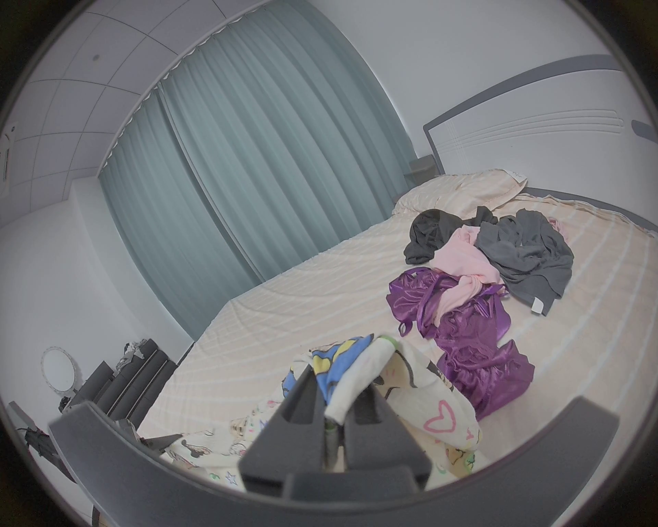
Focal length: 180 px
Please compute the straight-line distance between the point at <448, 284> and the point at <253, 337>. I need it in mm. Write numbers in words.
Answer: Seven hundred two millimetres.
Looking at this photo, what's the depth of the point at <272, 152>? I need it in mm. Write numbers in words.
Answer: One thousand two hundred thirty-one millimetres.
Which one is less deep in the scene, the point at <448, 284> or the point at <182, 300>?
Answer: The point at <448, 284>.
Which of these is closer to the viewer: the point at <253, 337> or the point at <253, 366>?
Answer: The point at <253, 366>.
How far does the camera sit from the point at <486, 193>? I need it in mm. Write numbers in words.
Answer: Five hundred thirteen millimetres.
